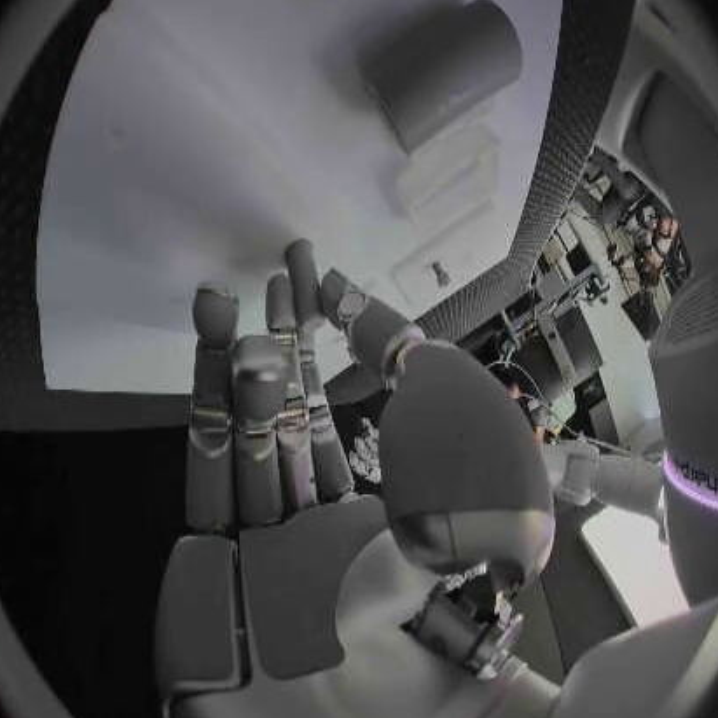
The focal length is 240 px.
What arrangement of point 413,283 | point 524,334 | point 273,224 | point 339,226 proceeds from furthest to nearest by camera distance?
point 524,334
point 413,283
point 339,226
point 273,224

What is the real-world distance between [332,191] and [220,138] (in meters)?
0.063

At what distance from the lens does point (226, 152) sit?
7.1 cm

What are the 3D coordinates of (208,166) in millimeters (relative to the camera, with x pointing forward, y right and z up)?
(71, -61, 63)

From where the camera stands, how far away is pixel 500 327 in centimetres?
128.6

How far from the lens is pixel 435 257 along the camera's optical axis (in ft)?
0.705

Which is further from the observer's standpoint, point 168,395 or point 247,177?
point 168,395

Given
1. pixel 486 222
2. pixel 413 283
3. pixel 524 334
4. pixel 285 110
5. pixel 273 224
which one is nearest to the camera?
pixel 285 110

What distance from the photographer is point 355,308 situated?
9.8 cm

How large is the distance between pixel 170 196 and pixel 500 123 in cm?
18.7

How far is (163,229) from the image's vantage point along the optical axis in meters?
0.078

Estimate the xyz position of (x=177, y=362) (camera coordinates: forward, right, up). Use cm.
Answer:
(16.5, -15.6, -0.2)

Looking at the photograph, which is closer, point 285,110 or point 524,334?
point 285,110

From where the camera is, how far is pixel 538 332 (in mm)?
1115

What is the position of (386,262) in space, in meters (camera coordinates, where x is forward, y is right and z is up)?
(0.197, 0.024, 0.067)

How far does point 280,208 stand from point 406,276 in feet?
0.490

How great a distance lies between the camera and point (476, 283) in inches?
14.12

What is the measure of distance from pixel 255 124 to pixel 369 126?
0.173ft

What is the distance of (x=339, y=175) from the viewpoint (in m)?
0.108

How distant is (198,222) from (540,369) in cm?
145.6

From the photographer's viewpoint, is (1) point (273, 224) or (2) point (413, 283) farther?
(2) point (413, 283)

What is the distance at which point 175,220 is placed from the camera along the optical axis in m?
0.079

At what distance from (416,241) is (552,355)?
1.315 metres
